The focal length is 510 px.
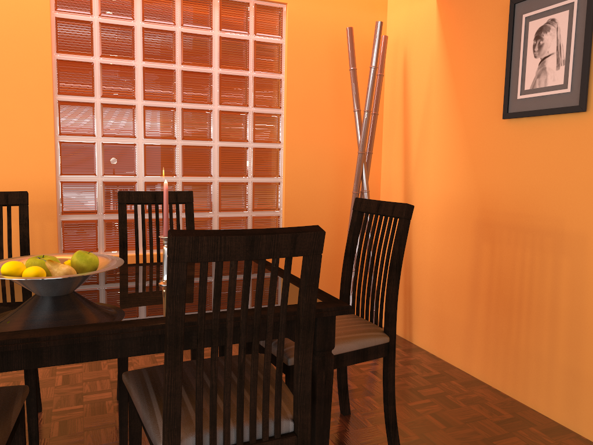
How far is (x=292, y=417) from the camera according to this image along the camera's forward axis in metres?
1.05

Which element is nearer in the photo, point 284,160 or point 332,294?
point 284,160

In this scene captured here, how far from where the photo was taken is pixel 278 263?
0.93 meters

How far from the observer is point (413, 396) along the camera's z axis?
2053mm

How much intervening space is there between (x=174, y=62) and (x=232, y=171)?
1.91 ft

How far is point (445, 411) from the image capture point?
6.35ft

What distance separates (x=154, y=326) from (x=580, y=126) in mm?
1534

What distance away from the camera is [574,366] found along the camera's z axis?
5.90 feet

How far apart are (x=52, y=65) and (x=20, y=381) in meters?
1.34

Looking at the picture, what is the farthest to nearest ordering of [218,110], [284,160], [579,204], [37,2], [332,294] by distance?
[332,294], [284,160], [218,110], [37,2], [579,204]

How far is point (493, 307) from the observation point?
7.03ft

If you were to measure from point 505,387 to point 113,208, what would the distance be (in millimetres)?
1878

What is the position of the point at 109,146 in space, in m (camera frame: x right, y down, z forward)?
(-0.86, -0.35, 2.35)

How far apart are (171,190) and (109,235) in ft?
1.16

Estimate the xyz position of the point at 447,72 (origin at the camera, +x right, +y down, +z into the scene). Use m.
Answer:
(0.70, -0.69, 2.37)

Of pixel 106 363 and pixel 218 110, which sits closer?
pixel 106 363

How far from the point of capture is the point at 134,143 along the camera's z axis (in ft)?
7.82

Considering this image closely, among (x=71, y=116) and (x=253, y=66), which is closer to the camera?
(x=71, y=116)

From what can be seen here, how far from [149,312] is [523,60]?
1.64 meters

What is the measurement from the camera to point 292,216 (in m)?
2.72

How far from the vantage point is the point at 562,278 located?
72.1 inches

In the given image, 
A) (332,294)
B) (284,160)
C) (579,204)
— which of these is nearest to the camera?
(579,204)

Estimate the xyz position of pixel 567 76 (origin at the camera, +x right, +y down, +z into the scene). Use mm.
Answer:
(935, -502, 1770)
